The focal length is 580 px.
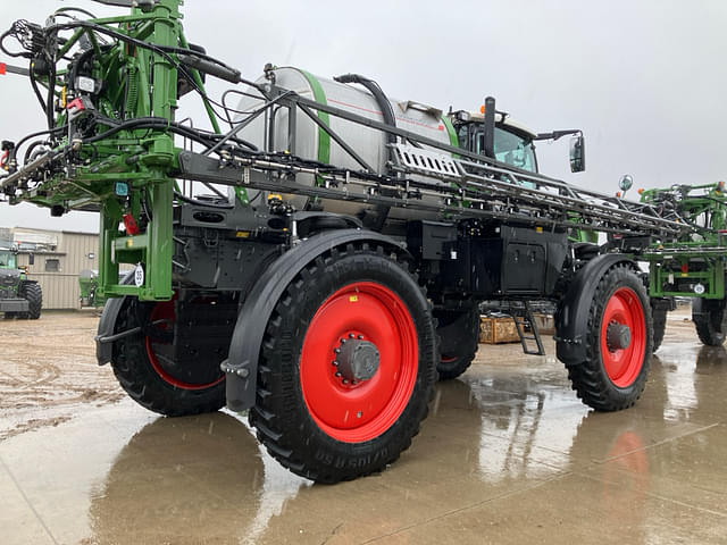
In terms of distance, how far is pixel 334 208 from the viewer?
182 inches

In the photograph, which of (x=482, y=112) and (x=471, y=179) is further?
(x=482, y=112)

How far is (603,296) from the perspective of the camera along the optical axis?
5.63 metres

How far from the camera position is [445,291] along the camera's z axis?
5.76 metres

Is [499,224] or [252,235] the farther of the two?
[499,224]

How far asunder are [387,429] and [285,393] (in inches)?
34.1

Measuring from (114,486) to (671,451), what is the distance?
3.94m

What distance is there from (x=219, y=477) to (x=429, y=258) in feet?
8.36

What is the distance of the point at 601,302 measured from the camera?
5598 millimetres

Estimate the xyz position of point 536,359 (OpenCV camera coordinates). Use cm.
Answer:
(287, 144, 958)

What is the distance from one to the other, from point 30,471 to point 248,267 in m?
1.92

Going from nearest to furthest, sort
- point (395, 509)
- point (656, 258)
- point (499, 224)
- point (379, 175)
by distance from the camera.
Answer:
point (395, 509)
point (379, 175)
point (499, 224)
point (656, 258)

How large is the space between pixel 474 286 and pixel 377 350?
1819 mm

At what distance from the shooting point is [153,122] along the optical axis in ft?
10.8

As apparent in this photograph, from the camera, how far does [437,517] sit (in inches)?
122

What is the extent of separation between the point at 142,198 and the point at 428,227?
246cm

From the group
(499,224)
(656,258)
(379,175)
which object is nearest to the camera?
(379,175)

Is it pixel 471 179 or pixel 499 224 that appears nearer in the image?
pixel 471 179

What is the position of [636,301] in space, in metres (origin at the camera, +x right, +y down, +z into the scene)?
(2.92, 0.31, 6.20)

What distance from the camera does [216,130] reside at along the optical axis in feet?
12.9

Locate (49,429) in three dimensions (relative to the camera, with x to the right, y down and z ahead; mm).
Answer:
(-2599, 1302, 4789)

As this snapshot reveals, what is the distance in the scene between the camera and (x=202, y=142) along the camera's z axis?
11.3 ft

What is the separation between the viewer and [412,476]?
3.75 meters
